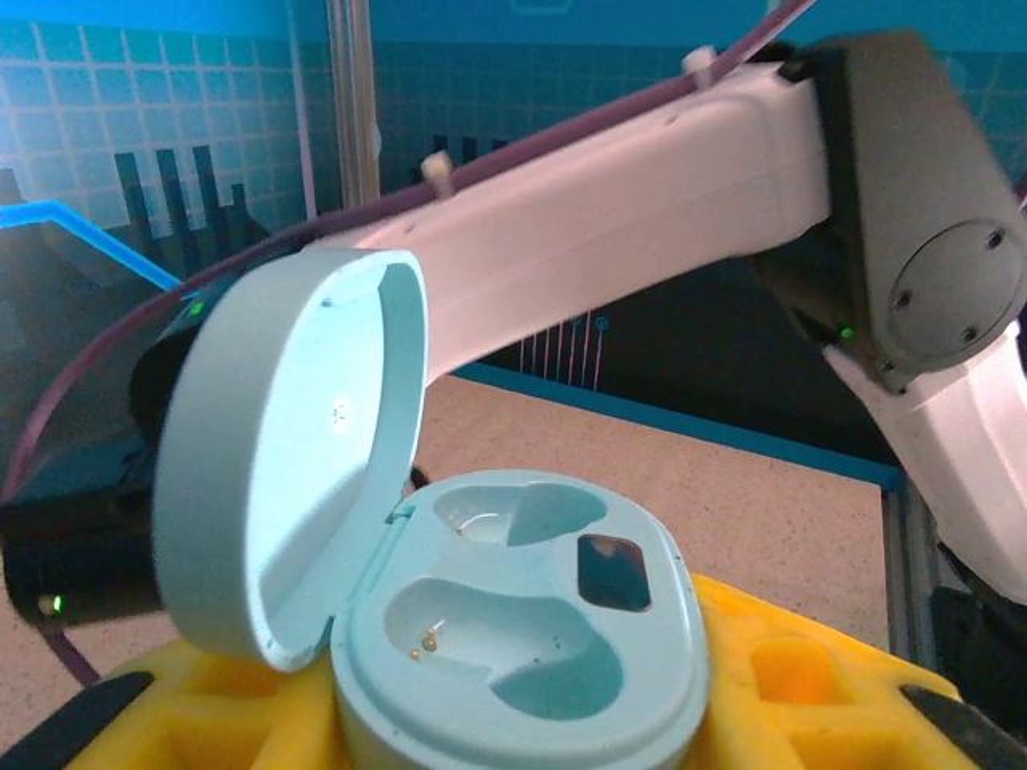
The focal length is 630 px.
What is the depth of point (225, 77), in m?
0.670
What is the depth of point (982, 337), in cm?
22.3
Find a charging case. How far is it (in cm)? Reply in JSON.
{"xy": [507, 618], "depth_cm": 6.7}
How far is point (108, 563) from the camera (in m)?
0.233
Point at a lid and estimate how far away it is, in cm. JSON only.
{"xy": [294, 425], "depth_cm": 6.8}
